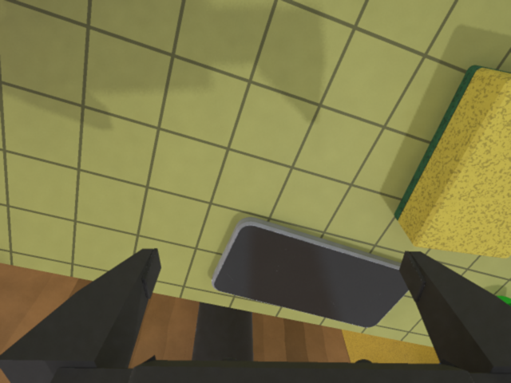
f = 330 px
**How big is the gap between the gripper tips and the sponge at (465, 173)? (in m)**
Approx. 0.109 metres

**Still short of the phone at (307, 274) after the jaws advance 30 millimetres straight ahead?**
Yes

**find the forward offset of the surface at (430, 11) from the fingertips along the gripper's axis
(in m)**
Approx. 0.073 metres

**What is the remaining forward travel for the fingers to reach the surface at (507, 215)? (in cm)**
Approx. 4.4 centimetres

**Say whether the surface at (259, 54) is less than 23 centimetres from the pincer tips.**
Yes

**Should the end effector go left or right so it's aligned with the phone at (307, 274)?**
Right

